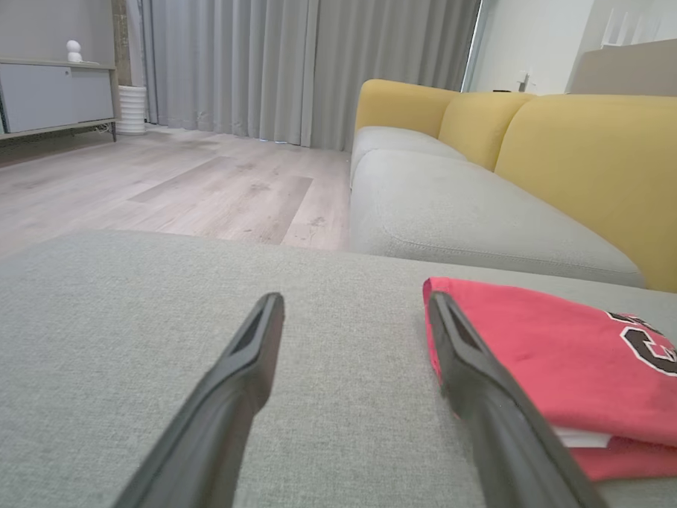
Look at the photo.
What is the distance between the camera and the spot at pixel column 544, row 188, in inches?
46.4 in
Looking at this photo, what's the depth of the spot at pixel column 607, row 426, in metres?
0.191 m
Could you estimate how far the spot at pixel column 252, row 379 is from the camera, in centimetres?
7.7 cm
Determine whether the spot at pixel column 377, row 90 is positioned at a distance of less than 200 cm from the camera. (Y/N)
N
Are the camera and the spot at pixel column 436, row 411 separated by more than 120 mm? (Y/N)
Y
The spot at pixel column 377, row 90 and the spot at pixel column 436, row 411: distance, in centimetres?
279.8 cm
